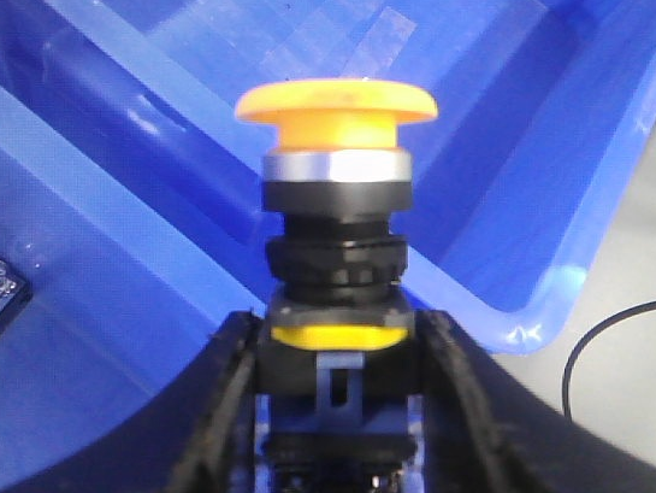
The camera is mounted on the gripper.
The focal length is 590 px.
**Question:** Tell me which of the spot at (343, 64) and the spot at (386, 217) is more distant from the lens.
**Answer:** the spot at (343, 64)

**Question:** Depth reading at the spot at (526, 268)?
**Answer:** 248 mm

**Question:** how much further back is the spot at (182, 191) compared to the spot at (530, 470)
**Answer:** 165 mm

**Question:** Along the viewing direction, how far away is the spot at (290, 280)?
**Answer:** 106 mm

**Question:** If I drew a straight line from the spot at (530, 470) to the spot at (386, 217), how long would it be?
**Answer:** 55 mm

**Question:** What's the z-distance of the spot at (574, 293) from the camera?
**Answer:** 226 mm

